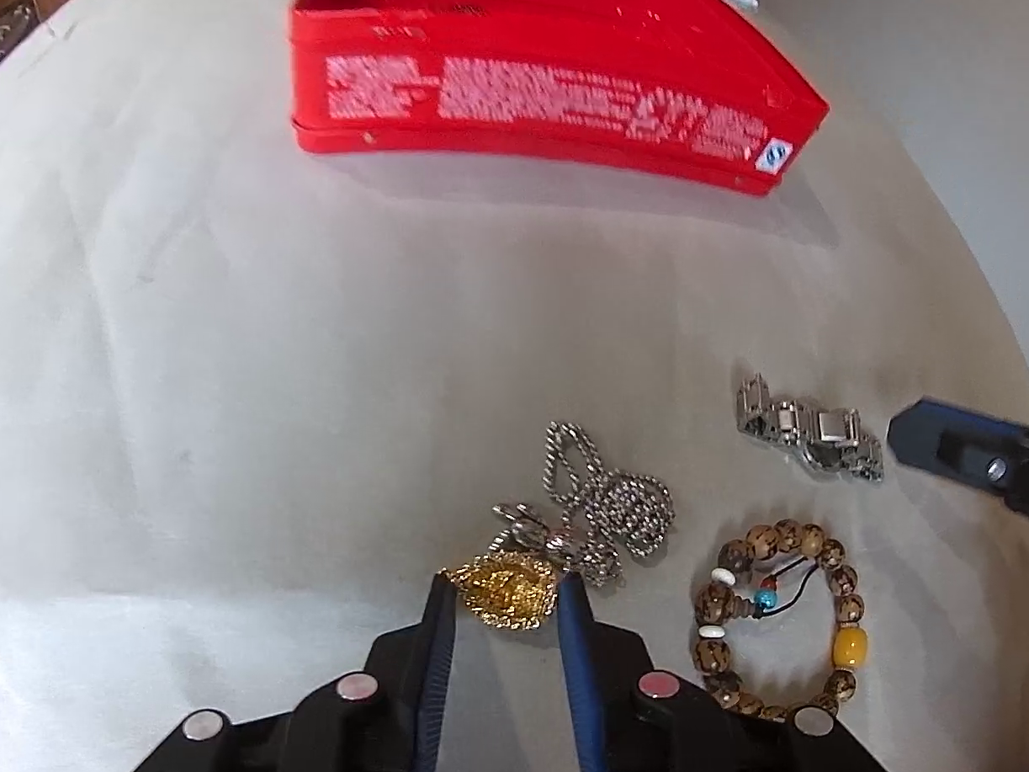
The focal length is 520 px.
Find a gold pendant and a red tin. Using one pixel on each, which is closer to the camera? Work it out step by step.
Gold pendant: at (510, 594), depth ≈ 12.8 cm
Red tin: at (548, 93), depth ≈ 16.8 cm
Depths: 12.8 < 16.8
Closer: gold pendant
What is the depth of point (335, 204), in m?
0.171
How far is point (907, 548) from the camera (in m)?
0.171
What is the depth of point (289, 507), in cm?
13.1
